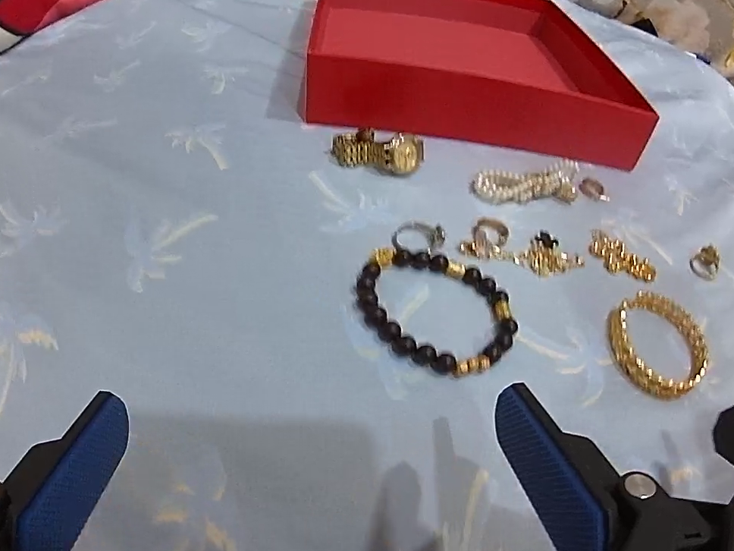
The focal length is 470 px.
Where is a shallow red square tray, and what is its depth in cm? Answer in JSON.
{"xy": [486, 83], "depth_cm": 24.4}
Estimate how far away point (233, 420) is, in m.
0.147
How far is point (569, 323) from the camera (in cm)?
18.0
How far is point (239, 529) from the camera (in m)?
0.121
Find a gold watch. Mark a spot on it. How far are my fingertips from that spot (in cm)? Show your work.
Where the fingertips would meet: at (306, 377), depth: about 13.1 cm
Gold watch: at (397, 155), depth: about 23.9 cm
Forward = object depth - fingertip depth = 23.9 - 13.1 = 10.8 cm
Right of the fingertips: about 4.8 cm
Down from the fingertips: about -8.8 cm
Straight-line distance = sqrt(forward^2 + right^2 + down^2) = sqrt(10.8^2 + 4.8^2 + (-8.8)^2) = 14.7 cm
